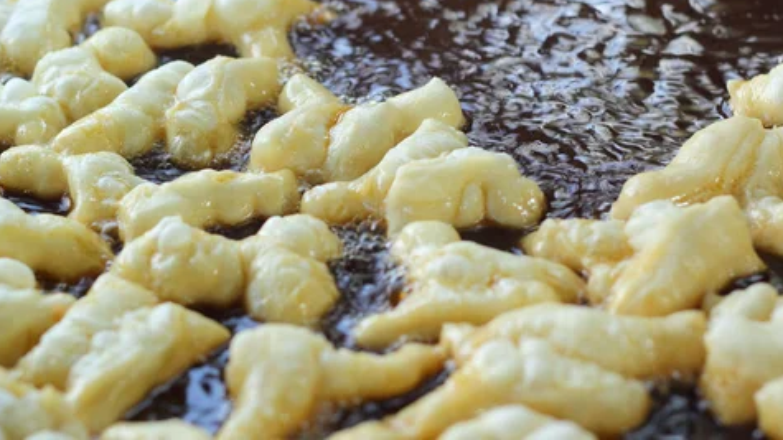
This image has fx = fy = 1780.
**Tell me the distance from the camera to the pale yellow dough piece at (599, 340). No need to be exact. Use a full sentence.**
The pale yellow dough piece at (599, 340) lies at roughly 0.56m from the camera.

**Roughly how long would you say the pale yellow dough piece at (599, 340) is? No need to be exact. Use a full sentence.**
Taking its longest dimension, the pale yellow dough piece at (599, 340) measures about 0.08m.

